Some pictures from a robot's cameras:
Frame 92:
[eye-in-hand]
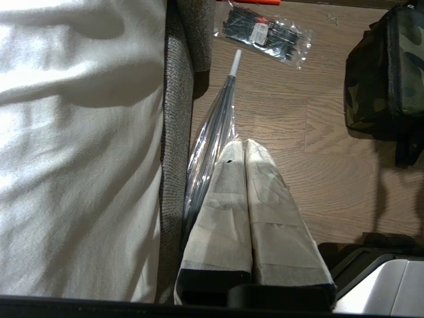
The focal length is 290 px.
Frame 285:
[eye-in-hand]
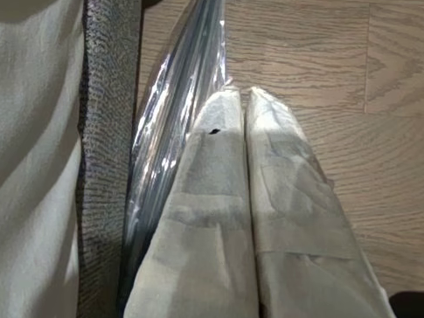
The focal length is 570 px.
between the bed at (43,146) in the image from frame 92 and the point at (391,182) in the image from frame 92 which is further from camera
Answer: the point at (391,182) in the image from frame 92
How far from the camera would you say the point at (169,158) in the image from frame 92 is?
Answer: roughly 0.362 m
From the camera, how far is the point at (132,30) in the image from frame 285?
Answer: roughly 0.481 m
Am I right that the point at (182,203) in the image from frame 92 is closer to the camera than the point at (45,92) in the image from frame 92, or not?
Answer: no
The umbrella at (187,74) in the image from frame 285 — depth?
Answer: roughly 0.650 m
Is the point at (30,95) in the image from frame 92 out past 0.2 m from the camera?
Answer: no
